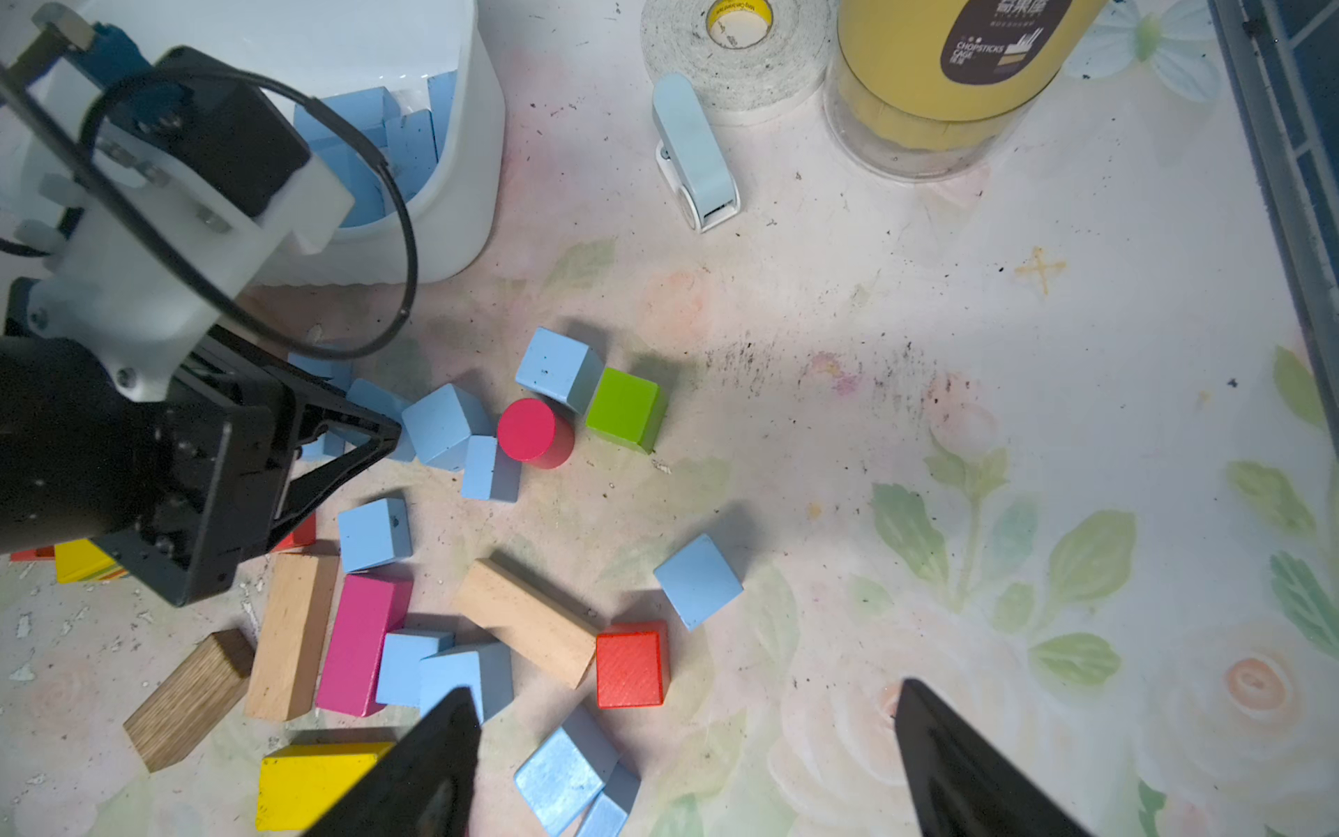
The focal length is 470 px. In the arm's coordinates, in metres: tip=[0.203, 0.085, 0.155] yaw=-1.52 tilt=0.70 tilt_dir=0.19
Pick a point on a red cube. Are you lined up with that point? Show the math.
Red cube: pixel (630, 646)
Where the gripper would land if lowered vertically: (709, 620)
Offset right in the picture ≈ -0.036 m
Offset up in the picture ≈ -0.011 m
Picture right, in the arm's axes = (cos(yaw), sin(yaw)) = (cos(-1.52), sin(-1.52)) = (0.051, -0.999)
Picture up, in the arm's axes = (-sin(yaw), cos(yaw)) = (0.999, 0.051)
Move = offset right × picture right + offset up × picture up = -0.036 × (0.051, -0.999) + (-0.011) × (0.999, 0.051) = (-0.013, 0.035) m
New position = tip + move = (0.203, 0.085) + (-0.013, 0.035) = (0.190, 0.120) m
Length of the move = √((-0.013)² + 0.035²) = 0.037 m
Lined up (within 0.02 m)? 0.037 ≥ 0.02, so no
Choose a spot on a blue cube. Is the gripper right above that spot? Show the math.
Blue cube: pixel (699, 582)
Where the gripper would land if lowered vertically: (709, 620)
Offset right in the picture ≈ -0.004 m
Offset up in the picture ≈ 0.015 m
Picture right, in the arm's axes = (cos(yaw), sin(yaw)) = (cos(-1.52), sin(-1.52)) = (0.051, -0.999)
Picture up, in the arm's axes = (-sin(yaw), cos(yaw)) = (0.999, 0.051)
Move = offset right × picture right + offset up × picture up = -0.004 × (0.051, -0.999) + 0.015 × (0.999, 0.051) = (0.015, 0.005) m
New position = tip + move = (0.203, 0.085) + (0.015, 0.005) = (0.218, 0.090) m
Length of the move = √(0.015² + 0.005²) = 0.016 m
Lined up (within 0.02 m)? 0.016 < 0.02, so yes
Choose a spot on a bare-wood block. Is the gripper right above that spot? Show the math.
Bare-wood block: pixel (202, 690)
Where the gripper would land if lowered vertically: (709, 620)
Offset right in the picture ≈ -0.261 m
Offset up in the picture ≈ -0.038 m
Picture right, in the arm's axes = (cos(yaw), sin(yaw)) = (cos(-1.52), sin(-1.52)) = (0.051, -0.999)
Picture up, in the arm's axes = (-sin(yaw), cos(yaw)) = (0.999, 0.051)
Move = offset right × picture right + offset up × picture up = -0.261 × (0.051, -0.999) + (-0.038) × (0.999, 0.051) = (-0.051, 0.259) m
New position = tip + move = (0.203, 0.085) + (-0.051, 0.259) = (0.152, 0.344) m
Length of the move = √((-0.051)² + 0.259²) = 0.264 m
Lined up (within 0.02 m)? 0.264 ≥ 0.02, so no
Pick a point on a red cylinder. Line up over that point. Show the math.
Red cylinder: pixel (537, 437)
Where the gripper would land if lowered vertically: (709, 620)
Offset right in the picture ≈ -0.084 m
Offset up in the picture ≈ 0.078 m
Picture right, in the arm's axes = (cos(yaw), sin(yaw)) = (cos(-1.52), sin(-1.52)) = (0.051, -0.999)
Picture up, in the arm's axes = (-sin(yaw), cos(yaw)) = (0.999, 0.051)
Move = offset right × picture right + offset up × picture up = -0.084 × (0.051, -0.999) + 0.078 × (0.999, 0.051) = (0.074, 0.088) m
New position = tip + move = (0.203, 0.085) + (0.074, 0.088) = (0.277, 0.173) m
Length of the move = √(0.074² + 0.088²) = 0.115 m
Lined up before moving (within 0.02 m)? 0.115 ≥ 0.02, so no
